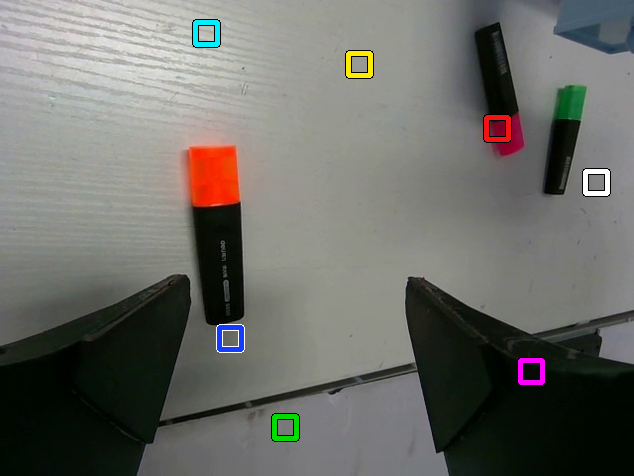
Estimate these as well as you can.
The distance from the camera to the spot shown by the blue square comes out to 9.9 inches.
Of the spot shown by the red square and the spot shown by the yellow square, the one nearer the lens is the spot shown by the yellow square.
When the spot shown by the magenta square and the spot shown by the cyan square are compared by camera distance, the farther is the spot shown by the cyan square.
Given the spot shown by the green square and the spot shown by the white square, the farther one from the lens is the spot shown by the white square.
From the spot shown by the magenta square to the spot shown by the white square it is 19.3 inches.
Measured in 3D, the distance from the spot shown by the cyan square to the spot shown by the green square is 10.3 inches.
